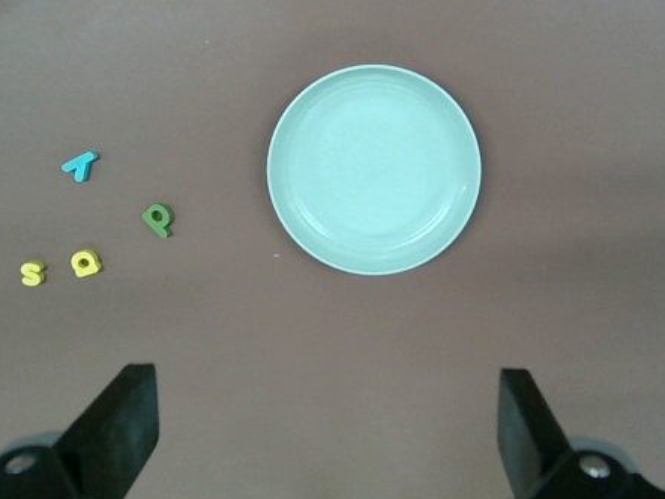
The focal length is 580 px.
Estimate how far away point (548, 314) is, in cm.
58.6
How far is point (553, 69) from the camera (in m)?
0.541
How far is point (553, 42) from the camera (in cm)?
53.6
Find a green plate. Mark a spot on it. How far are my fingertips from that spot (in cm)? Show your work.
Where the fingertips would meet: at (333, 380), depth ≈ 16.4 cm
Green plate: at (374, 172), depth ≈ 55.9 cm
Ahead = object depth − fingertip depth = 55.9 − 16.4 = 39.5 cm
Right of the fingertips ≈ 1.4 cm
Down from the fingertips ≈ -5.7 cm
Straight-line distance = √(ahead² + right² + down²) = √(39.5² + 1.4² + (-5.7)²) = 39.9 cm
